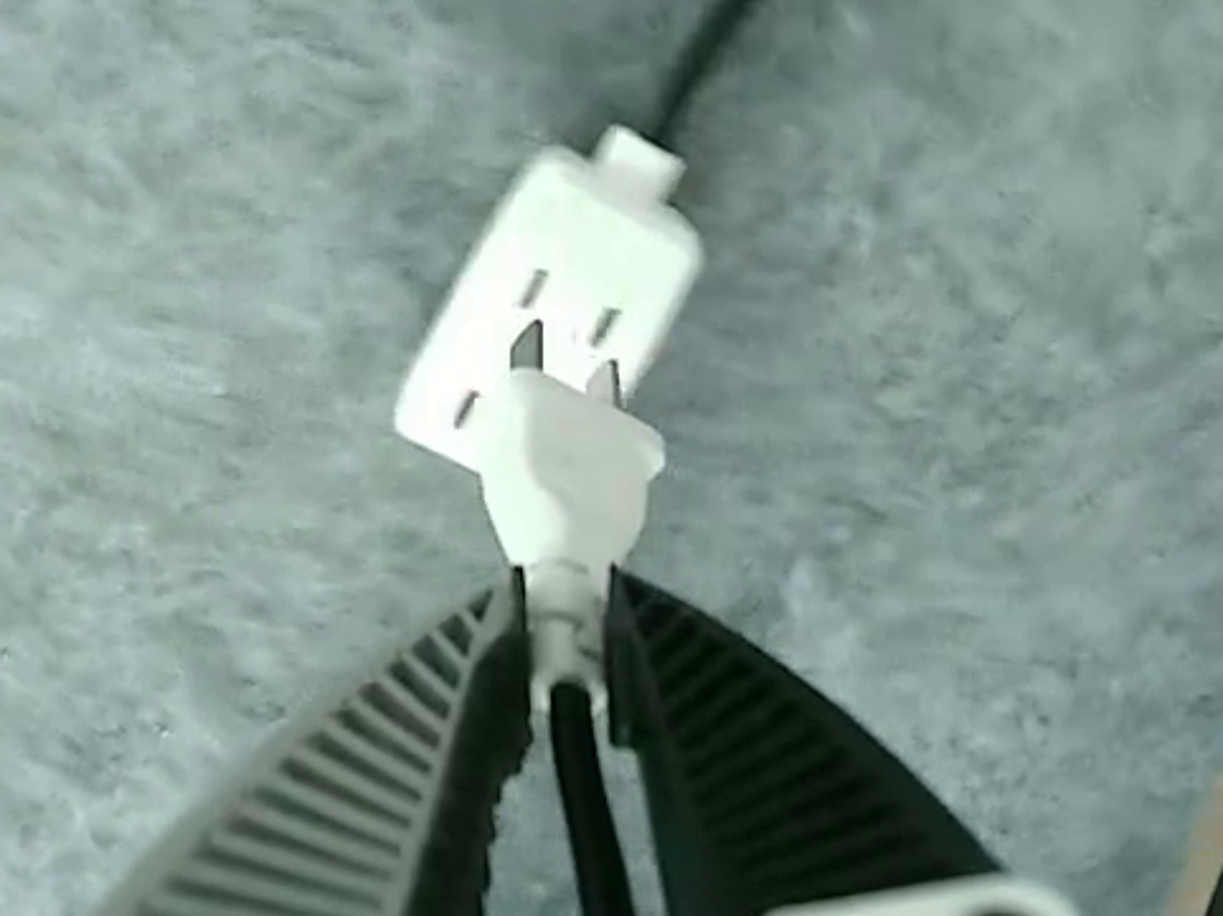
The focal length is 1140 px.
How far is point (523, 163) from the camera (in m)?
0.18
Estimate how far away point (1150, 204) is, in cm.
18.5
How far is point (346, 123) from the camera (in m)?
0.18
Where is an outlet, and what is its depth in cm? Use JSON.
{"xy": [587, 252], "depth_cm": 16.8}
